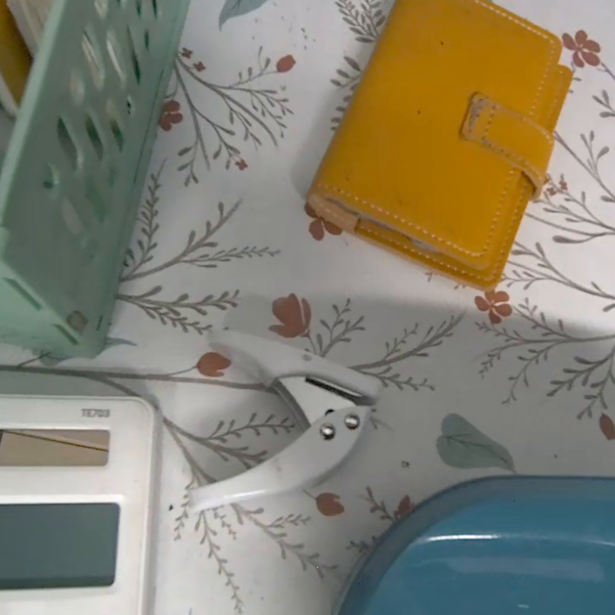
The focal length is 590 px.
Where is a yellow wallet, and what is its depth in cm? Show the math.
Position in the image: (431, 172)
Opposite edges: (357, 88), (545, 174)
Size in pixels = √((545 − 357)² + (174 − 88)²) = 207 px
Real size ≈ 7.6 cm
Distance = focal length × real size ÷ size in pixels = 590 × 7.6 ÷ 207 = 21.7 cm
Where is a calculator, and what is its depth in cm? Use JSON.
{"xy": [13, 489], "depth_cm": 17.2}
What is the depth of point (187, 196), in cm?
21.4
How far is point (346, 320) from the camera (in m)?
0.217
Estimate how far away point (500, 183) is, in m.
0.217
